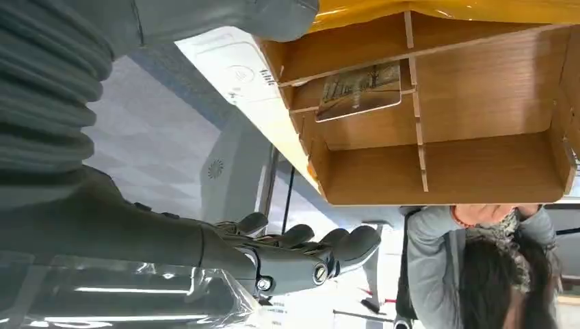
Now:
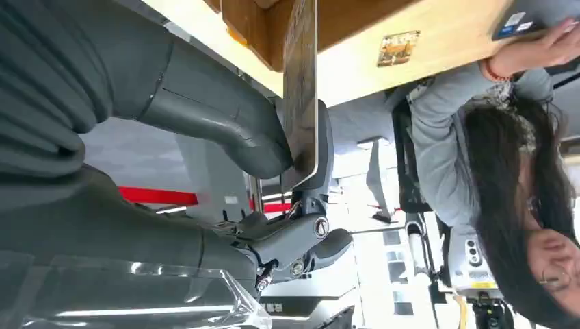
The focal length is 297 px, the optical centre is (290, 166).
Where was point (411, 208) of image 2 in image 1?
[404, 312]
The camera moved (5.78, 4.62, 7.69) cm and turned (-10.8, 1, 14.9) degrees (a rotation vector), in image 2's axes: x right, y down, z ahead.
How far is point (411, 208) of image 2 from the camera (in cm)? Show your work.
Match in image 1: (404, 312)
Lens distortion: small
Without the rotation = (404, 312) rotated by (10.8, -1, -14.9) degrees = (416, 217)
Shift in y = 217 - 208 = 9 px, too small to triangulate
Estimated depth ≈ 92.4 cm
